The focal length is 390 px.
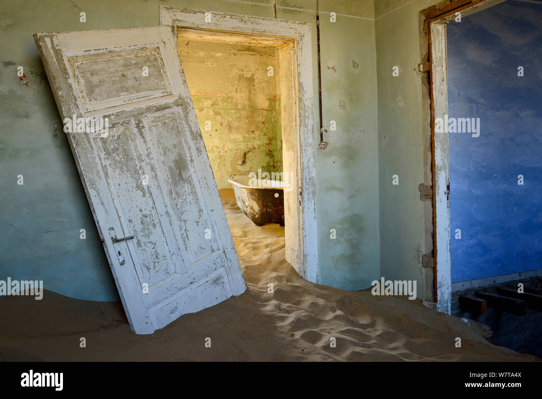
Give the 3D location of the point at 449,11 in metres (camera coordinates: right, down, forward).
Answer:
(1.47, -1.55, 3.19)

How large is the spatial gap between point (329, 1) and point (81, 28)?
7.55 ft

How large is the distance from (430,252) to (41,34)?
142 inches

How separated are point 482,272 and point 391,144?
193 centimetres

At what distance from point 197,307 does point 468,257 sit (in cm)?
310

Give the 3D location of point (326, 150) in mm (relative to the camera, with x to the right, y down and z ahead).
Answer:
(555, -490, 3879)

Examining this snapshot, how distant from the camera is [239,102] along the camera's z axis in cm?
910

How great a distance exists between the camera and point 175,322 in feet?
9.80

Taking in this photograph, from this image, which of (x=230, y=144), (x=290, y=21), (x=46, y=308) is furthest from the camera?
(x=230, y=144)

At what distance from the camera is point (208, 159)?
10.6 ft

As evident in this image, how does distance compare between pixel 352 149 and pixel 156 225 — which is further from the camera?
pixel 352 149

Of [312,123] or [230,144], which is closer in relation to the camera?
[312,123]

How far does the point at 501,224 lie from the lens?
4508mm

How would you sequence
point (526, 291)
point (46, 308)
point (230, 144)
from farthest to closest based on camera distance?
1. point (230, 144)
2. point (526, 291)
3. point (46, 308)

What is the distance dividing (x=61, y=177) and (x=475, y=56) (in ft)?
14.4

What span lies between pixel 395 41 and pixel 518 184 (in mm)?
2329

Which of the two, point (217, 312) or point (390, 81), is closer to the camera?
point (217, 312)

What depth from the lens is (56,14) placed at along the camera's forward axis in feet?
9.84

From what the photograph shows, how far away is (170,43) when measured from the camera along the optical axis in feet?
10.5

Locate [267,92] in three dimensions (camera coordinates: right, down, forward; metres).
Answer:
(-0.09, -2.61, 9.40)

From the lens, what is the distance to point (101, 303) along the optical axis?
321cm

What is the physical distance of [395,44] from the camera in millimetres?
3771
